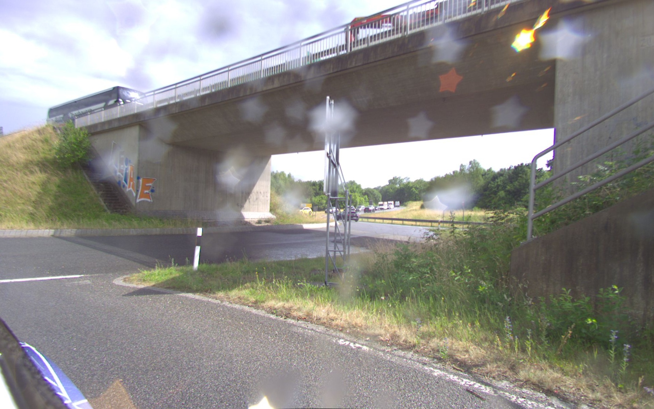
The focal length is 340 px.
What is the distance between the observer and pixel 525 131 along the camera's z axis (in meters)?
17.0

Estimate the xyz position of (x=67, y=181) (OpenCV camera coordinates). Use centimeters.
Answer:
(-1480, -124, 1979)

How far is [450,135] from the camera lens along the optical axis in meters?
18.2

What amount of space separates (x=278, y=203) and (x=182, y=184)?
32.0 ft

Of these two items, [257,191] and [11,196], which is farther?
[257,191]

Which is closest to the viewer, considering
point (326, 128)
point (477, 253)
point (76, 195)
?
point (326, 128)

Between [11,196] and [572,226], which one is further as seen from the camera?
[11,196]

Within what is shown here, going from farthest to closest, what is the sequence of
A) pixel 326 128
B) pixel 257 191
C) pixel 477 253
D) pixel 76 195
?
pixel 257 191 > pixel 76 195 > pixel 477 253 > pixel 326 128

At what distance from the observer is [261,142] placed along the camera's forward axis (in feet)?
67.9

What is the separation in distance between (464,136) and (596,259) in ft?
51.0

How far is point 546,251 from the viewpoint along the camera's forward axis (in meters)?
4.62

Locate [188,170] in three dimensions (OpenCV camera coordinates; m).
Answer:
(-9.13, -2.18, 23.33)

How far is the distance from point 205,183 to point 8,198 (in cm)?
1048

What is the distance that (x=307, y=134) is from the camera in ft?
59.9

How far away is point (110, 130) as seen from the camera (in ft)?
71.9

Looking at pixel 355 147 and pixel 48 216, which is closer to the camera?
pixel 48 216

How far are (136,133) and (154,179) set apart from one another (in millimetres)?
2873

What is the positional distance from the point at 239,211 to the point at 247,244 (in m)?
13.7

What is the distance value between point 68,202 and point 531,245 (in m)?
21.4

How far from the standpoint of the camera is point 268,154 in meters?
26.2

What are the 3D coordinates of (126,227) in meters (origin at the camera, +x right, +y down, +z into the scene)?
(-9.08, 1.11, 15.79)

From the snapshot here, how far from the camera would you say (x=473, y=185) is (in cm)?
7320

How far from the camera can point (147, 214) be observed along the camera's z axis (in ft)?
68.2
